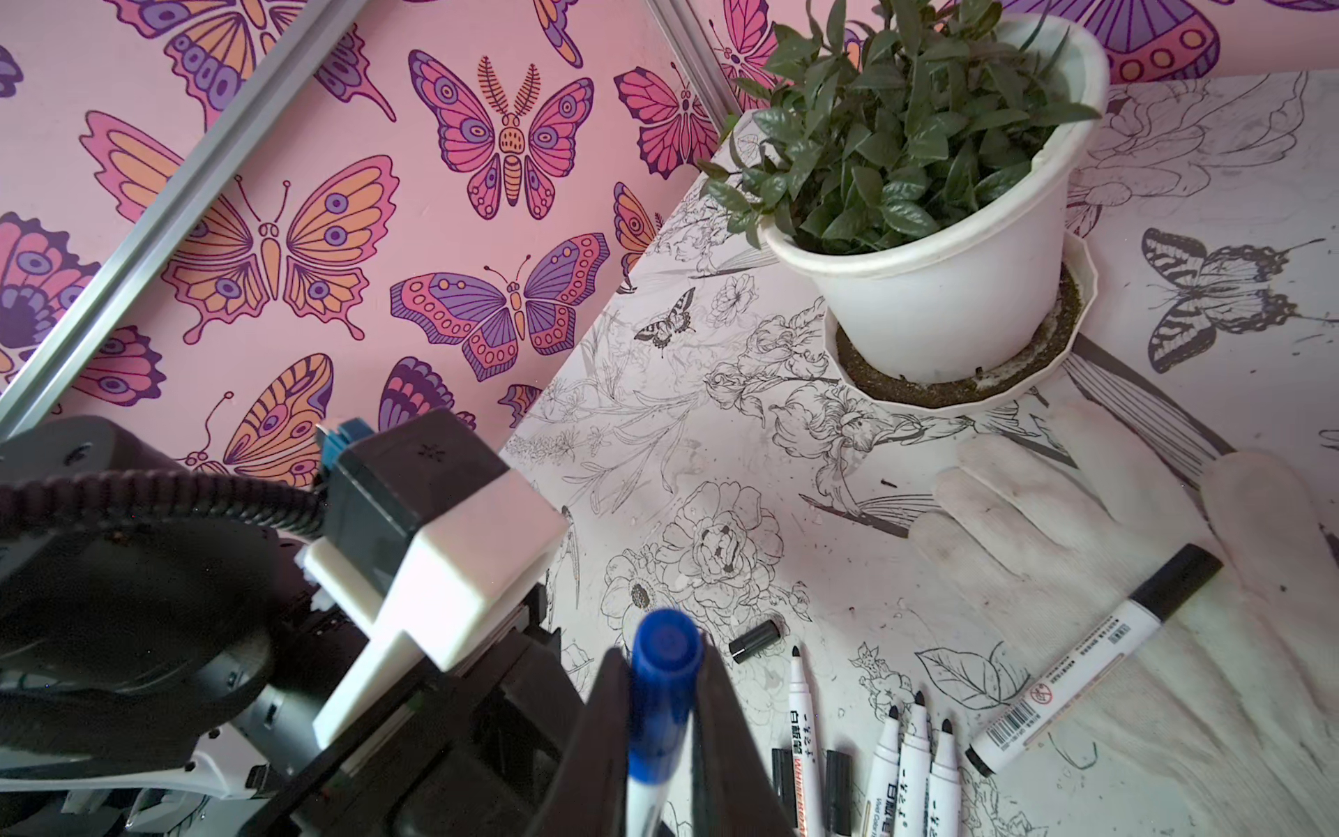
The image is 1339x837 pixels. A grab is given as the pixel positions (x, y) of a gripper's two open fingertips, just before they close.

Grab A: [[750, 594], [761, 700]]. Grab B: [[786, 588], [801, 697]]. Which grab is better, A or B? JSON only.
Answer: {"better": "A", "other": "misses"}

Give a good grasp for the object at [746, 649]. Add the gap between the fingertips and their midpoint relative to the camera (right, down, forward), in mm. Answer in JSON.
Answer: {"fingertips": [[748, 617], [770, 670]], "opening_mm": 35, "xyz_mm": [69, 148, 323]}

